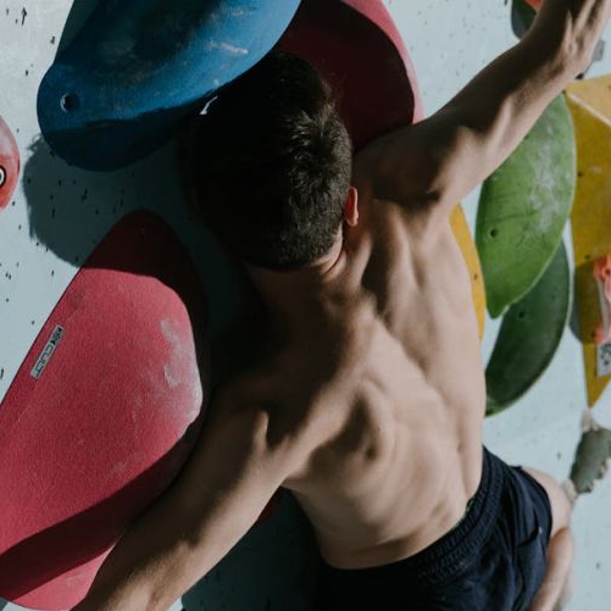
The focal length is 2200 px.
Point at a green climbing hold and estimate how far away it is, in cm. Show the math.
Pixel: (527, 209)
Edges: (490, 314), (564, 99)
Size in the image = sqrt((564 - 490)^2 + (314 - 99)^2) = 227 px
Real size ≈ 39.9 cm
Distance from the camera = focal length * real size / size in the image = 2200 * 39.9 / 227 = 386.7 cm
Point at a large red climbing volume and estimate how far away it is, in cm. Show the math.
Pixel: (87, 421)
Edges: (6, 596), (171, 231)
Size in the image = sqrt((171 - 6)^2 + (596 - 231)^2) = 401 px
Real size ≈ 56.4 cm
Distance from the camera = focal length * real size / size in the image = 2200 * 56.4 / 401 = 309.4 cm
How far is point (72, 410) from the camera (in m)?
3.05
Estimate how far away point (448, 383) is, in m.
3.52
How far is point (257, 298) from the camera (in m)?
3.38
